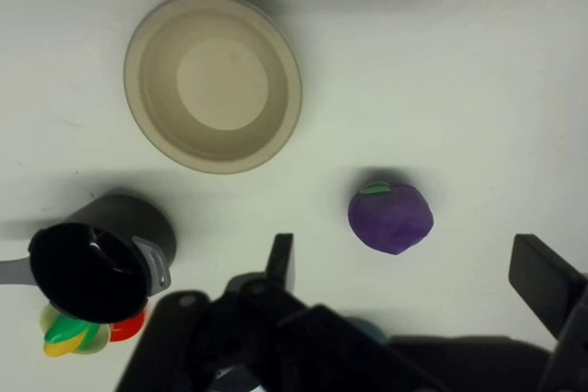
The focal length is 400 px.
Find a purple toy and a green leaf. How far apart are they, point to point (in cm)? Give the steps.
Purple toy: pixel (391, 219), depth ≈ 37.7 cm
Green leaf: pixel (374, 188), depth ≈ 39.8 cm
Offset across the image ≈ 3.2 cm
Depth offset = 39.8 − 37.7 = 2.1 cm
Total distance = √(offset across the image² + depth offset²) = √(3.2² + 2.1²) = 3.8 cm
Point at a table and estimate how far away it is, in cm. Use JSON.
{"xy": [462, 126], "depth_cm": 40.5}
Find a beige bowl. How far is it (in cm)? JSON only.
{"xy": [221, 84], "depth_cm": 38.7}
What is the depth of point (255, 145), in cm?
38.3
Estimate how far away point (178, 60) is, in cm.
37.6
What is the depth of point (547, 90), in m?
0.390
